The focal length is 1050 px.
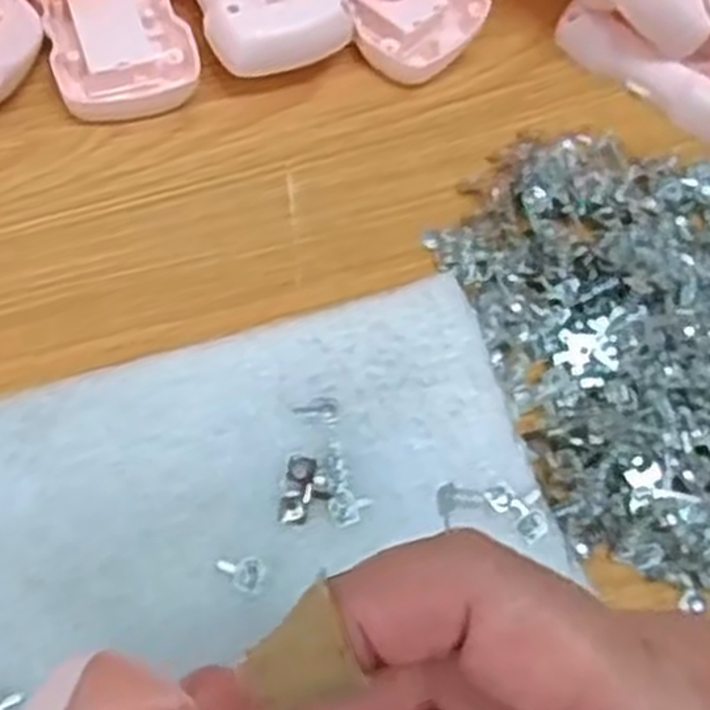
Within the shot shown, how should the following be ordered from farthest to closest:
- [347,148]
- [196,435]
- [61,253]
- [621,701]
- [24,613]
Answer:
[347,148], [61,253], [196,435], [24,613], [621,701]

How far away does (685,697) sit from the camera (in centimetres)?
17.4

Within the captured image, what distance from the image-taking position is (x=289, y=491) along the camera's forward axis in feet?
1.06

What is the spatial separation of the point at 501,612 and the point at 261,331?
0.634 feet

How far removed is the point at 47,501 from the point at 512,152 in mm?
216

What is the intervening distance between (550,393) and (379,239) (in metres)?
0.08

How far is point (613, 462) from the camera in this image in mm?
340

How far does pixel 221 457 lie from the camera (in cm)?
32.8

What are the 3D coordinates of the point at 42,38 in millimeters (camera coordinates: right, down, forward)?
(-120, -122, 394)

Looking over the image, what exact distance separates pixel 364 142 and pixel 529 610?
10.38 inches

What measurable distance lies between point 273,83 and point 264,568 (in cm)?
19.8

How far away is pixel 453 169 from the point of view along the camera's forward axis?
406mm

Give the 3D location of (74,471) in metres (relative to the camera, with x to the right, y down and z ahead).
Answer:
(-0.087, 0.036, 0.320)

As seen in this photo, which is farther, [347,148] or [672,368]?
[347,148]

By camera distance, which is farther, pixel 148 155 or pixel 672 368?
pixel 148 155

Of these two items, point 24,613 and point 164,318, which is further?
point 164,318

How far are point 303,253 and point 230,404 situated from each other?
6.9 cm

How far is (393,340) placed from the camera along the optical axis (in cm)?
35.7

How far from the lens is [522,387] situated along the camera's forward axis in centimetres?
35.9

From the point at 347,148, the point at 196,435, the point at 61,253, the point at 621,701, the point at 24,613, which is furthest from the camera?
the point at 347,148

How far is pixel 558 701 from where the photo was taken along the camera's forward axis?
174mm

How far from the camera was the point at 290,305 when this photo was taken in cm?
36.5

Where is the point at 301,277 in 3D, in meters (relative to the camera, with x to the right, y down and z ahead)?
(-0.019, -0.027, 0.372)
